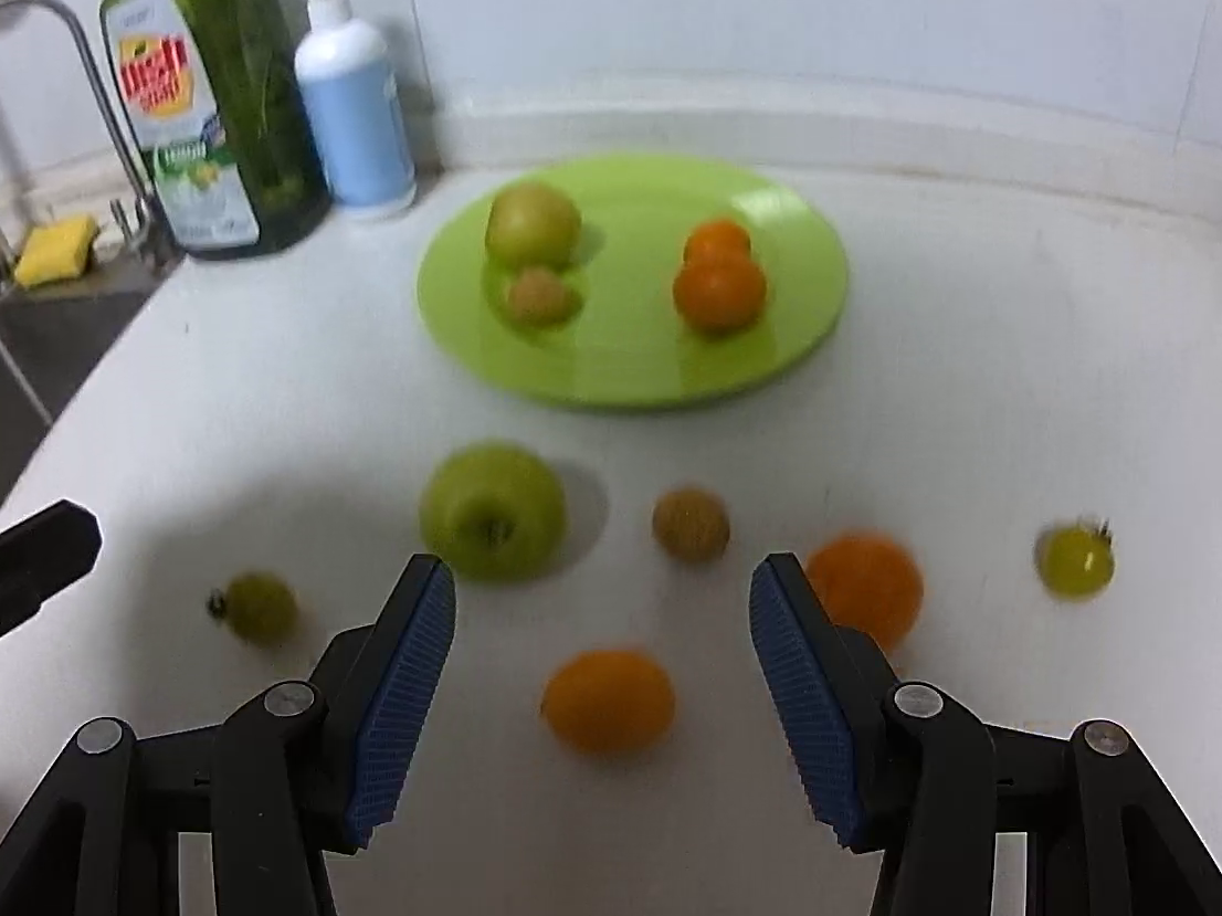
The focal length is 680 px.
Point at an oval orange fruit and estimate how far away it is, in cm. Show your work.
Location: (717, 295)
Endpoints: (674, 301), (765, 289)
Apparent span = sqrt((765 - 674)^2 + (301 - 289)^2) = 92 px
Physical span: about 4.1 cm
Distance = focal length * physical span / apparent span = 680 * 4.1 / 92 = 30.3 cm
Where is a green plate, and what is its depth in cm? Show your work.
Location: (625, 349)
Endpoints: (419, 275), (846, 286)
Apparent span = sqrt((846 - 419)^2 + (286 - 275)^2) = 427 px
Physical span: about 21.7 cm
Distance = focal length * physical span / apparent span = 680 * 21.7 / 427 = 34.6 cm
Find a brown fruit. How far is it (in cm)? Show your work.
Location: (693, 529)
Endpoints: (691, 486), (691, 564)
Apparent span = 564 - 486 = 78 px
Physical span: about 2.7 cm
Distance = focal length * physical span / apparent span = 680 * 2.7 / 78 = 23.5 cm
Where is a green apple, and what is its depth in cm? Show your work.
Location: (491, 504)
Endpoints: (420, 511), (566, 511)
Apparent span = 566 - 420 = 146 px
Physical span: about 4.8 cm
Distance = focal length * physical span / apparent span = 680 * 4.8 / 146 = 22.4 cm
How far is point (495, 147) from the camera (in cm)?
46.8
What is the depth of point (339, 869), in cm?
16.0
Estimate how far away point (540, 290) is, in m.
0.317
